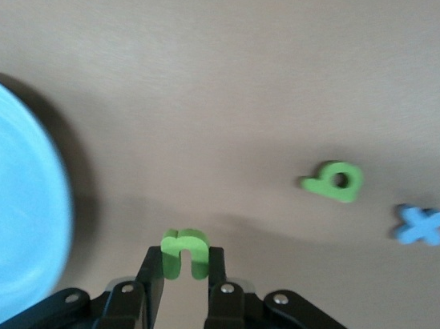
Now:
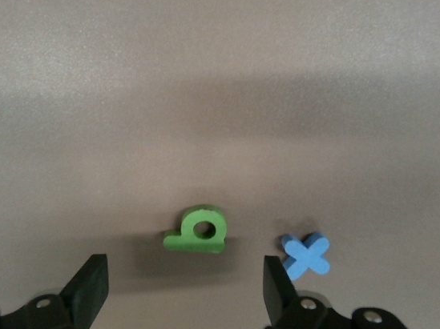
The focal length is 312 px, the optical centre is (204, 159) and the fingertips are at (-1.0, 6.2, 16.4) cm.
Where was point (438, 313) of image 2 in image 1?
out of view
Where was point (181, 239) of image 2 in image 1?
[319, 184]
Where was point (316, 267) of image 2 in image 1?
[431, 237]
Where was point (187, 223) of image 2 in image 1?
[327, 172]
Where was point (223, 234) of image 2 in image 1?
[355, 189]
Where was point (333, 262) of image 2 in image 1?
out of view
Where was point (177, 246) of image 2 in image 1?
[314, 189]
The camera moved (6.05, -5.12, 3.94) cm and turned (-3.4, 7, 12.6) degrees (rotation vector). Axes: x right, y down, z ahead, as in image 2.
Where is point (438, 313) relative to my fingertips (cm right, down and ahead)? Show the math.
Match in image 1: out of view, so can't triangulate
Depth by eye ≈ 18.7 cm
Right of the camera ≈ 14.2 cm
Down from the camera ≈ 9.3 cm
From the fingertips = (right, down, depth) − fingertips = (14.2, 9.3, 18.7) − (-1.0, 6.2, 16.4) = (15.2, 3.1, 2.3) cm
If I closed now, would that point be between the fingertips? no
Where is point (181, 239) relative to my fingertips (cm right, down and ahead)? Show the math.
Match in image 1: (319, 184)
Lens distortion: small
Without the rotation = (319, 184) rotated by (3.4, -7, -12.6) degrees = (278, 144)
Shift in x = 278 − 181 = 97 px
Pixels from centre = 278 − 204 = 74 px
Depth = (focal length × move right − pixels from centre × move ahead) / shift = (312 × 6.05 − 74 × 3.94) / 97 = (1887.6 − 291.56) / 97 = 1596.04 / 97 = 16.5 cm
Right of the camera = (x − centre x) × depth / focal length = (181 − 204) × 16.5 / 312 = -1.2 cm
Down from the camera = (y − centre y) × depth / focal length = (239 − 159) × 16.5 / 312 = 4.2 cm
From the fingertips = (right, down, depth) − fingertips = (-1.2, 4.2, 16.5) − (-1.0, 6.2, 16.4) = (-0.2, -2.0, 0.1) cm
If I closed now, would that point be between the fingertips? no
